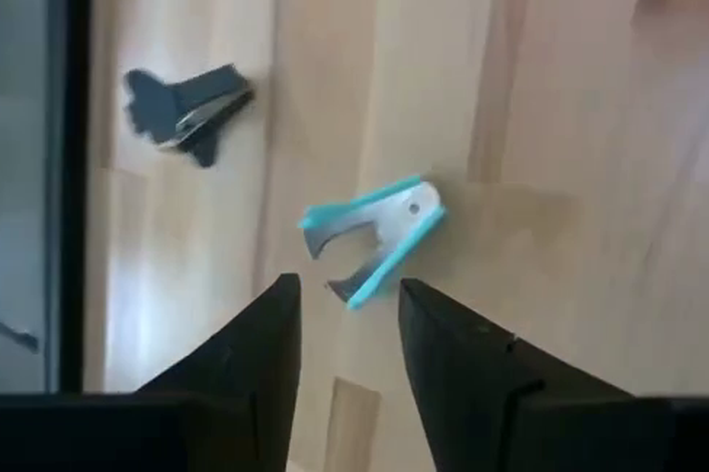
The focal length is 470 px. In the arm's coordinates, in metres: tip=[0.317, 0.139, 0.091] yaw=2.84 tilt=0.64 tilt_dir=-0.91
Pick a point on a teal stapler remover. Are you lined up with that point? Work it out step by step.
Teal stapler remover: pixel (374, 238)
Where the gripper would land if lowered straight down: (452, 264)
Error right in the picture ~ -0.033 m
Error up in the picture ~ 0.009 m
Picture right, in the arm's axes = (cos(yaw), sin(yaw)) = (cos(2.84), sin(2.84)) = (-0.955, 0.297)
Picture up, in the arm's axes = (-sin(yaw), cos(yaw)) = (-0.297, -0.955)
Move = error right * picture right + error up * picture up = -0.033 * (-0.955, 0.297) + 0.009 * (-0.297, -0.955) = (0.029, -0.018) m
Goal = tip + move = (0.317, 0.139) + (0.029, -0.018) = (0.346, 0.121) m
Length of the move = sqrt(0.029**2 + (-0.018)**2) = 0.034 m
Lined up (within 0.02 m)? 0.034 >= 0.02, so no
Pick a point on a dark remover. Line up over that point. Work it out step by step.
Dark remover: pixel (188, 100)
Where the gripper would land if lowered straight down: (452, 264)
Error right in the picture ~ -0.102 m
Error up in the picture ~ 0.069 m
Picture right, in the arm's axes = (cos(yaw), sin(yaw)) = (cos(2.84), sin(2.84)) = (-0.955, 0.297)
Picture up, in the arm's axes = (-sin(yaw), cos(yaw)) = (-0.297, -0.955)
Move = error right * picture right + error up * picture up = -0.102 * (-0.955, 0.297) + 0.069 * (-0.297, -0.955) = (0.077, -0.096) m
Goal = tip + move = (0.317, 0.139) + (0.077, -0.096) = (0.394, 0.043) m
Length of the move = sqrt(0.077**2 + (-0.096)**2) = 0.123 m
Lined up before moving (within 0.02 m)? 0.123 >= 0.02, so no
